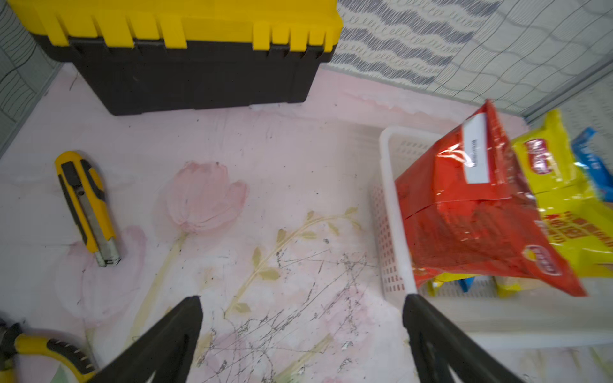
Would lining up on the red-orange bag at (473, 225) mean heading right? -> yep
lateral offset of the yellow bag at (543, 160) from the gripper fingers? A rough figure will do. -> Estimate: 278 millimetres right.
Where does the yellow utility knife at (79, 178) sit, left or right, with respect to the gripper? -> Looks like left.
How far forward is the yellow bag at (543, 160), measured from the fingertips along where the gripper points? A rough figure will do. -> It's 171 millimetres.
